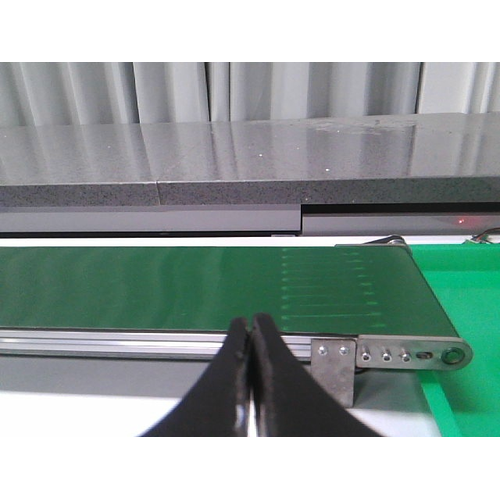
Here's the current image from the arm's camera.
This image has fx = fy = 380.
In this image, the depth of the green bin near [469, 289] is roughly 45.7 cm.
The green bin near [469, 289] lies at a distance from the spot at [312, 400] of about 46.0 cm.
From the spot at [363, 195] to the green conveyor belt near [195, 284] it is 31.8 cm.
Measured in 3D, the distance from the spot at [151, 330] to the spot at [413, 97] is 108.6 cm.
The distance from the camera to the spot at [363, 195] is 57.0 cm.
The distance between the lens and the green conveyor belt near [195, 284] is 36.8 cm.
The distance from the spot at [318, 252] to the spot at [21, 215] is 51.4 cm.
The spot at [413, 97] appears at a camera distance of 111.0 cm.
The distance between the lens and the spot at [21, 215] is 64.8 cm.
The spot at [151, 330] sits 31.0 cm from the camera.
